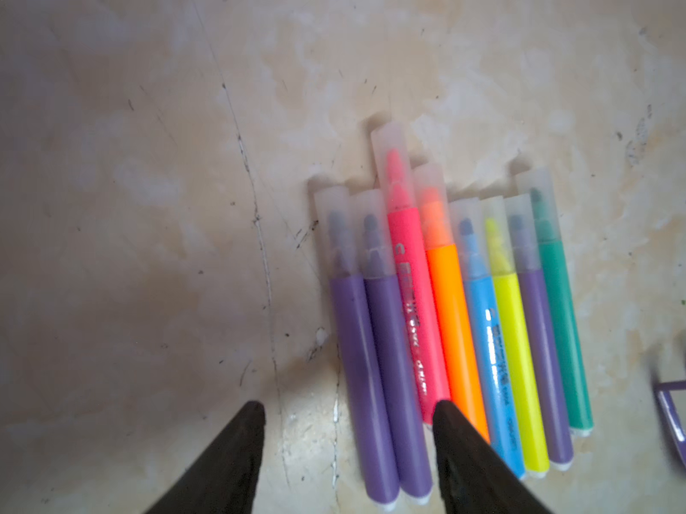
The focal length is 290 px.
the surface at <426, 186> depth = 13 centimeters
relative depth the surface at <674, 219> wrt the surface at <202, 292> = 6 centimeters
the surface at <113, 358> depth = 11 centimeters
distance camera to the surface at <317, 91> = 13 centimeters
the surface at <190, 161> z-depth = 12 centimeters
the surface at <125, 249> camera range = 11 centimeters
